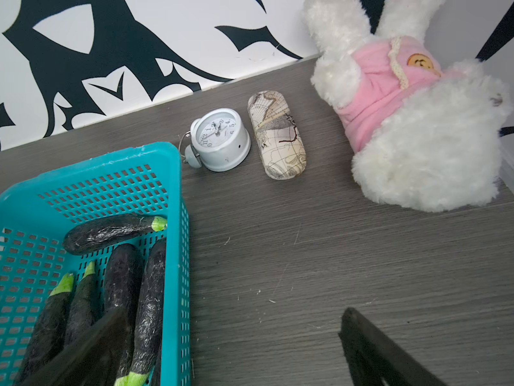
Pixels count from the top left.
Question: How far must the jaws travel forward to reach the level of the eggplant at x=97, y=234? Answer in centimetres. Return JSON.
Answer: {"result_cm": 18.2}

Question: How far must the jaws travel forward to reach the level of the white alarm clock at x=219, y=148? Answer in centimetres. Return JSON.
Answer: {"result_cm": 23.6}

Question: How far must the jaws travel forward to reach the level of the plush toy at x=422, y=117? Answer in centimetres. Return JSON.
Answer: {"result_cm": 14.3}

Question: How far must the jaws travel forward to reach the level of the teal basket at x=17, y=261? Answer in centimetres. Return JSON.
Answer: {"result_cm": 15.1}

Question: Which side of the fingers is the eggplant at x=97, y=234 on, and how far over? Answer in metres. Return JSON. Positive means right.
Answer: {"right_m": -0.199}

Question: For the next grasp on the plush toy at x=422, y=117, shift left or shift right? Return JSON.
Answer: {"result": "right"}

